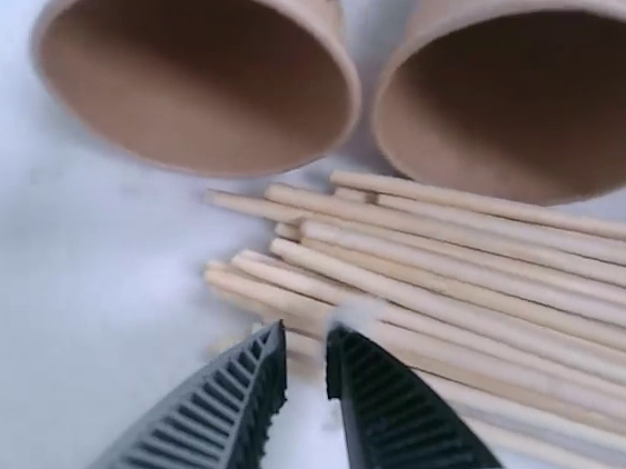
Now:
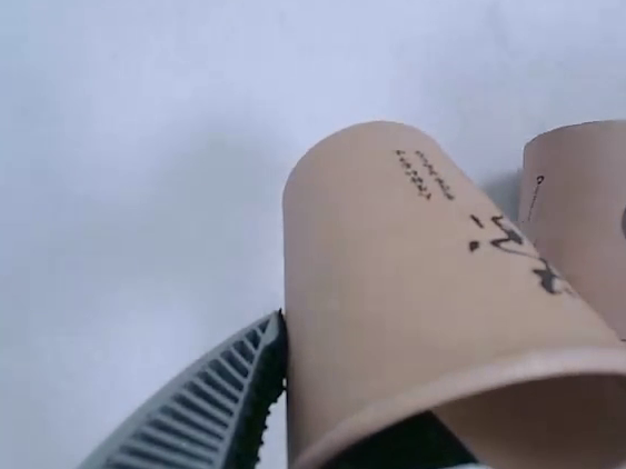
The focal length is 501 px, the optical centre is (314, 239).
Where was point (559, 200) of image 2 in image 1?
out of view
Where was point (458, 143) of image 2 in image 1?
out of view
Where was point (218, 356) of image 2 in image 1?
on the gripper
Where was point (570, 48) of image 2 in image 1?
out of view
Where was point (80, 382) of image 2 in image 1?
out of view
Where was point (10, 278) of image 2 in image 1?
out of view
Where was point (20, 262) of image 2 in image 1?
out of view
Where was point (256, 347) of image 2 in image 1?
on the gripper
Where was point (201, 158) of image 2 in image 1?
out of view
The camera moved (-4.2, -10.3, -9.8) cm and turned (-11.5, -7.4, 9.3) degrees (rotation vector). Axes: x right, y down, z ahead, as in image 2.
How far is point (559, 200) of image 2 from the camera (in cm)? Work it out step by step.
Match in image 1: out of view, so can't triangulate
Depth by eye ≈ 19.4 cm
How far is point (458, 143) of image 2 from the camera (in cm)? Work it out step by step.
Match in image 1: out of view, so can't triangulate
Depth by eye ≈ 24.7 cm
